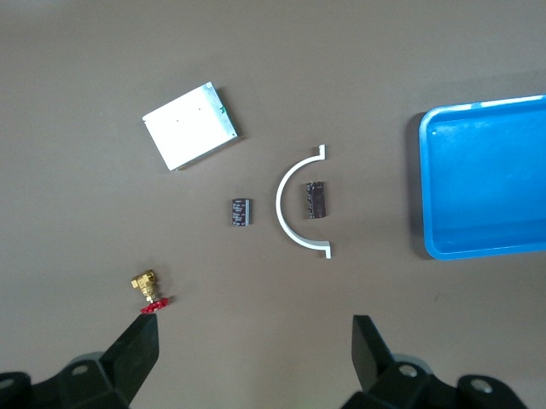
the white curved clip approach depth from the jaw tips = 0.42 metres.
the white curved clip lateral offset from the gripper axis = Right: 0.09 metres.
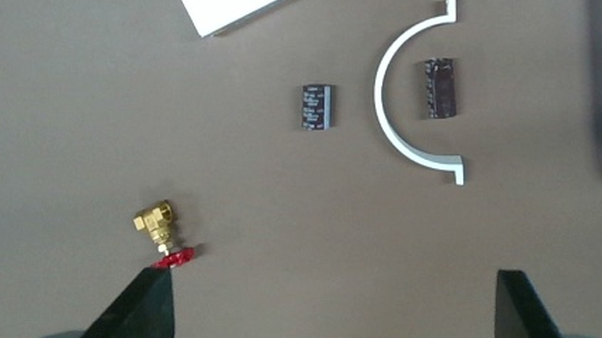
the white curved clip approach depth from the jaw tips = 0.42 metres.
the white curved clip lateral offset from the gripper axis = Right: 0.09 metres.
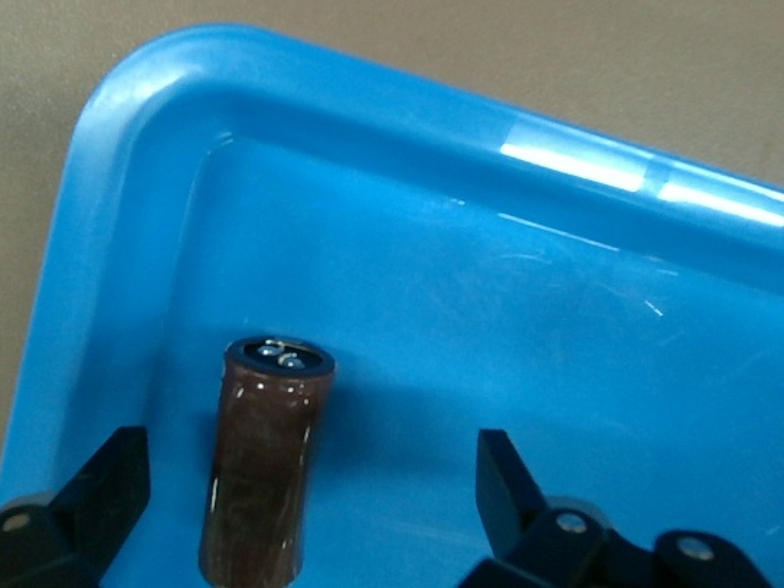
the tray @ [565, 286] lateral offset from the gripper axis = Right: 0.07 metres.
